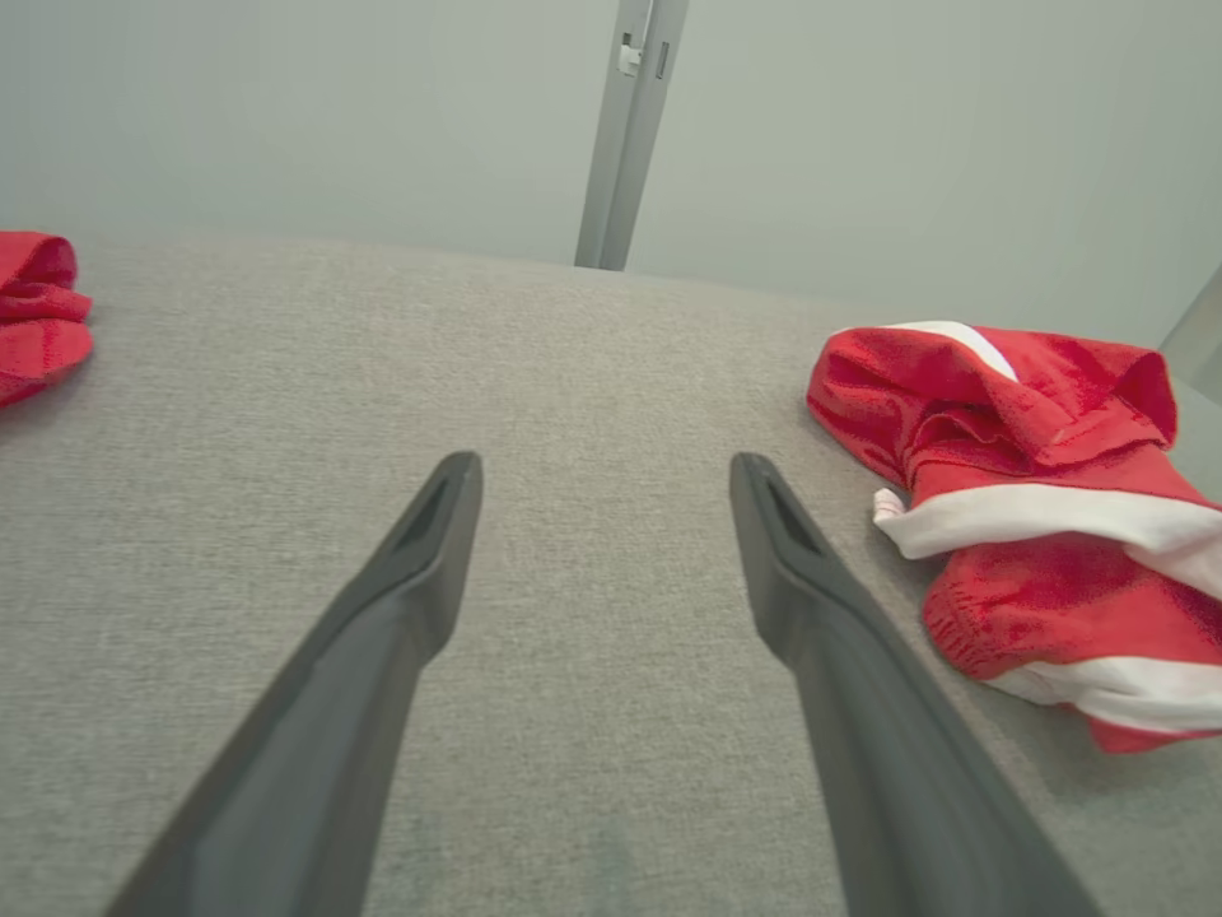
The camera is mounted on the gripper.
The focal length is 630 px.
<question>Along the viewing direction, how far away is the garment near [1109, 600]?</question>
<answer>The depth is 0.196m.</answer>
